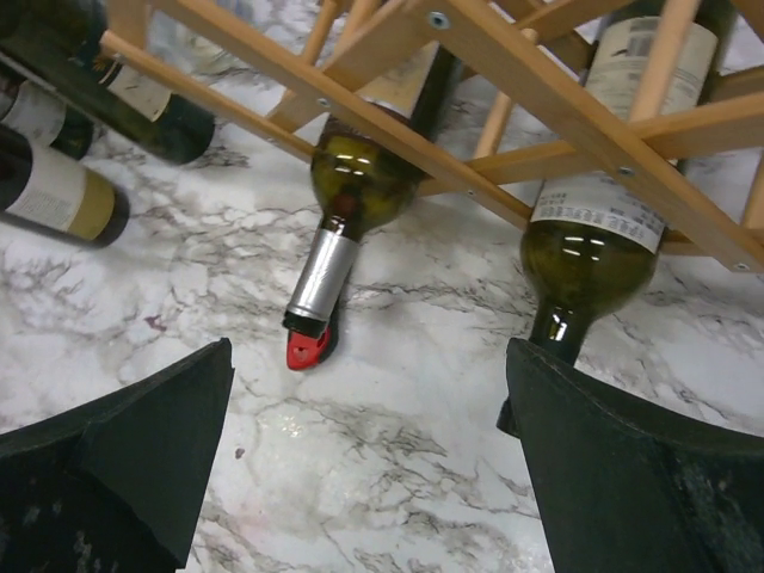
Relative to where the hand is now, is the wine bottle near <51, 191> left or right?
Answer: left
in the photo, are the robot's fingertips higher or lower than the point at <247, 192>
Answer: lower
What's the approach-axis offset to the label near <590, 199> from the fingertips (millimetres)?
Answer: about 110 millimetres
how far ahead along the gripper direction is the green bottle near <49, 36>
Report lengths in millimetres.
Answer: about 242 millimetres
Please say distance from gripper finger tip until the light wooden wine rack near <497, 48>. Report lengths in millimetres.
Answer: about 108 millimetres
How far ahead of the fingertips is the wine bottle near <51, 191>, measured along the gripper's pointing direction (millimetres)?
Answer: about 229 millimetres
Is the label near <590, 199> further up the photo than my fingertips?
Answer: yes
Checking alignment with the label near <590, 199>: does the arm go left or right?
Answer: right
